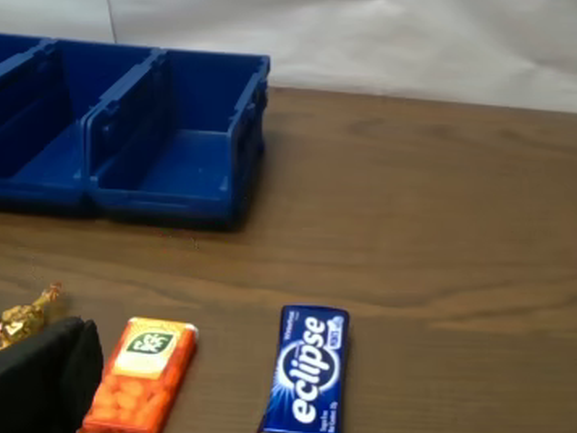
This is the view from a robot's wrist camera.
(1) If I want the fingers aimed exactly at the blue box @ x=306, y=370, how do I shift them without going forward? Tell me briefly.
Solution: That's 2.4 cm to the left and 14.2 cm down.
(2) How far is the orange box @ x=141, y=361 laterally from where the fingertips are? Tell me briefly.
Solution: 10.7 cm to the left or so.
(3) Along the line the hand is pointing, how far ahead of the fingertips does the blue box @ x=306, y=370 lie? Tell me briefly.
Solution: 10.8 cm ahead.
(4) Looking at this frame, how far are the fingertips from the gold candy @ x=28, y=322? Tell me briefly.
Solution: 26.0 cm in a straight line.
(5) wrist cam: the orange box @ x=141, y=361 above or below the jaws' center line, how far
Tell me briefly.
Solution: Jog 13.9 cm down.
(6) Would the gripper still be short of the orange box @ x=141, y=361 after advancing 5 cm in the direction it points? Reply YES or NO.
Solution: YES
